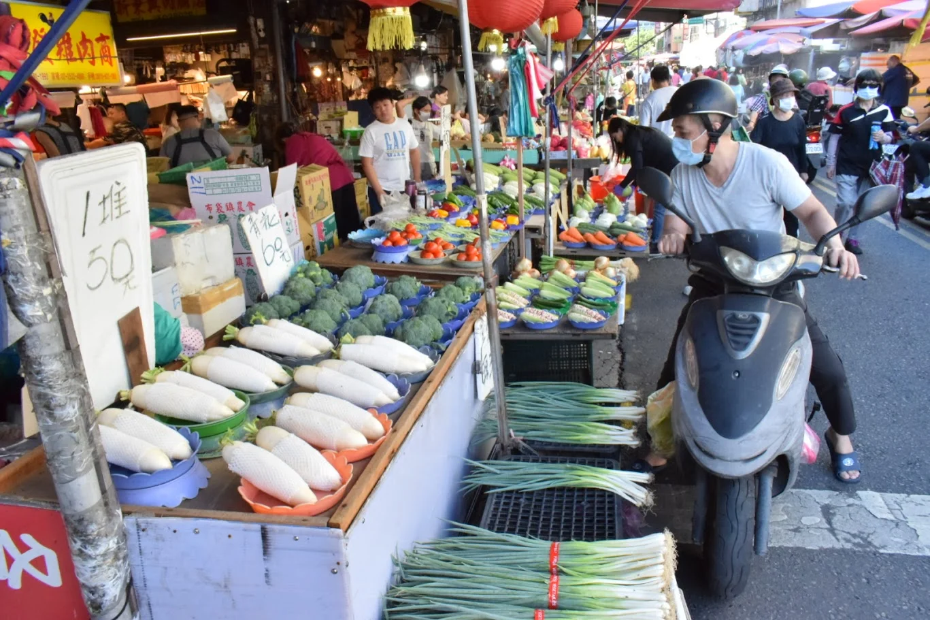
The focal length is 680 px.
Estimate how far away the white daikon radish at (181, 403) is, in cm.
218.6
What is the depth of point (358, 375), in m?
2.490
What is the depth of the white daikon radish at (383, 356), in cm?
264.5
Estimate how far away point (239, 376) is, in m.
2.412
